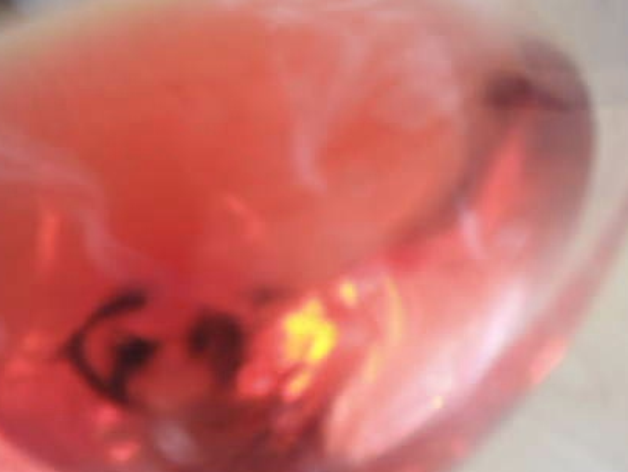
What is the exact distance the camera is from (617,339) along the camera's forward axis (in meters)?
0.37

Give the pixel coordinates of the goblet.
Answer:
(231,263)

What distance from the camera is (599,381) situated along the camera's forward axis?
0.35 m

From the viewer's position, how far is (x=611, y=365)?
1.164ft

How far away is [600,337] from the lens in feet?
1.21

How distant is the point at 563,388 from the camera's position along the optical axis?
1.133 feet

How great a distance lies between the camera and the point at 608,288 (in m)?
0.40
